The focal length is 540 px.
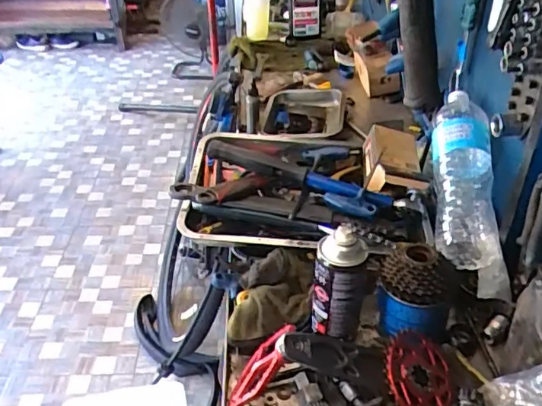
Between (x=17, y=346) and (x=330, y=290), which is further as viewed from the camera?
(x=17, y=346)

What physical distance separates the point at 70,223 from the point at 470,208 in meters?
2.041

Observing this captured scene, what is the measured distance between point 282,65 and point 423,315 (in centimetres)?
110.4

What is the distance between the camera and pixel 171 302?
6.518ft

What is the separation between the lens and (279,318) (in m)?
0.740

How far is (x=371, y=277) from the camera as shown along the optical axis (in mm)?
841

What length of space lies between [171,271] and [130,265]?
18.6cm

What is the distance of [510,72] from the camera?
784mm

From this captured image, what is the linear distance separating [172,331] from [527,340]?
4.651ft

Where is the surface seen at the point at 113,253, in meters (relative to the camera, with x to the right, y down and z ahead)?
(-0.674, 0.216, 2.321)

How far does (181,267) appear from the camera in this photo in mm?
2096

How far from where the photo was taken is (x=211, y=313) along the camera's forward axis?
5.297ft

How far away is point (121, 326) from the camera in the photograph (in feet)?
6.459

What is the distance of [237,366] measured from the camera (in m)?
0.762

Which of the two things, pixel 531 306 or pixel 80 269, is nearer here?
pixel 531 306

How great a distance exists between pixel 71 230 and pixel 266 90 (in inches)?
53.78

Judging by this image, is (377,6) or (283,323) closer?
(283,323)

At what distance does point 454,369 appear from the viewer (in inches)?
27.98

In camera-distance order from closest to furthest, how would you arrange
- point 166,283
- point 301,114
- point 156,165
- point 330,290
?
point 330,290, point 301,114, point 166,283, point 156,165

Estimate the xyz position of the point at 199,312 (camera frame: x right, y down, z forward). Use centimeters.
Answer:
(-21.2, 32.6, 162.3)

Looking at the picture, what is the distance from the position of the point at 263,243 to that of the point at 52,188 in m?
2.121

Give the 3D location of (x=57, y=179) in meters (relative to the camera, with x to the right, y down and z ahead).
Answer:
(-1.083, -0.122, 2.760)

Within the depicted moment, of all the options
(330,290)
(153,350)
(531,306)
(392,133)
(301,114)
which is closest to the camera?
(531,306)
